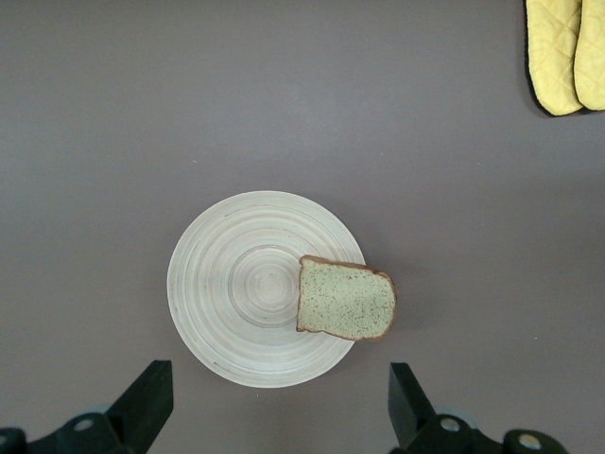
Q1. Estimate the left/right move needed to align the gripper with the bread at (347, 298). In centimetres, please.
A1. right 6.9

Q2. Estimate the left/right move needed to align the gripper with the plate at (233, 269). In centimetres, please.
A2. left 10.0

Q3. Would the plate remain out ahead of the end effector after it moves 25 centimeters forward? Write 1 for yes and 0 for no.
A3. 1

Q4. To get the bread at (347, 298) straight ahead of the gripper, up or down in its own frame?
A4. down

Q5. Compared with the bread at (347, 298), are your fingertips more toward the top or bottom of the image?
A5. bottom

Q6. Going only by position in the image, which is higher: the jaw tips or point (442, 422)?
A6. the jaw tips

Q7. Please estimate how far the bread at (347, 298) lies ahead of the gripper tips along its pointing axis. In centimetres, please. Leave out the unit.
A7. 35.3

